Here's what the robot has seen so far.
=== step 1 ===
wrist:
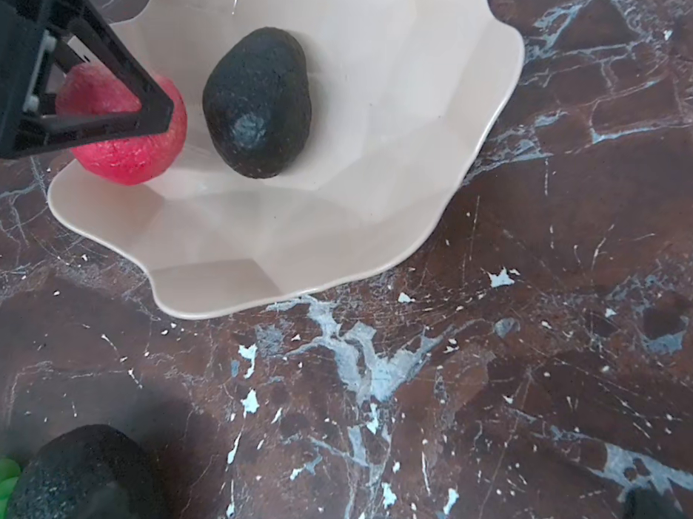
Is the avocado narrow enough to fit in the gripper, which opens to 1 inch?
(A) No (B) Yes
A
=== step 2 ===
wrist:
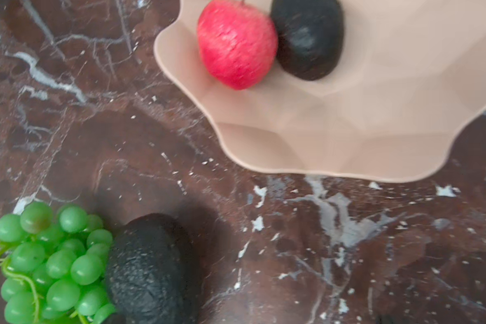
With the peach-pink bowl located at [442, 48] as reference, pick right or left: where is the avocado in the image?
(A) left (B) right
A
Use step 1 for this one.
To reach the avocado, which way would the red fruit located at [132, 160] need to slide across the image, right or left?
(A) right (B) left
A
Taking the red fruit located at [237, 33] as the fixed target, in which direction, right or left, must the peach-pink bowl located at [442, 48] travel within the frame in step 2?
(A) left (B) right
A
